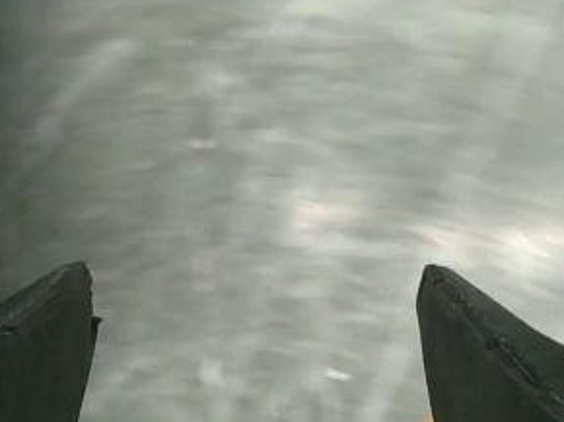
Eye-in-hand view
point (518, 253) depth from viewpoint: 34 cm
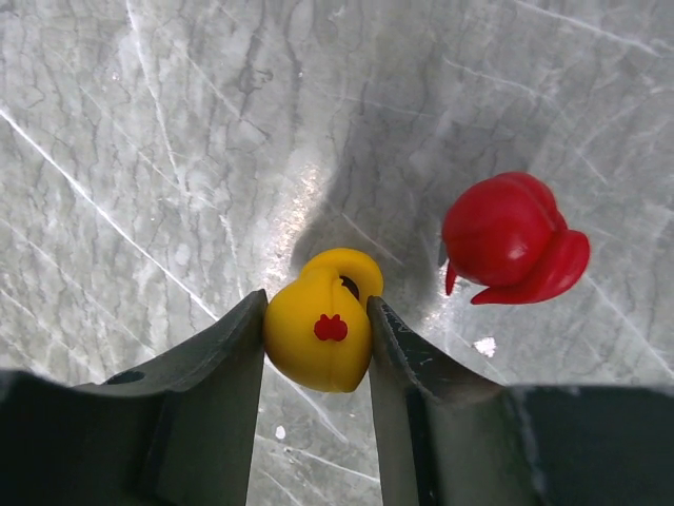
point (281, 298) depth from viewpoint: 13 cm
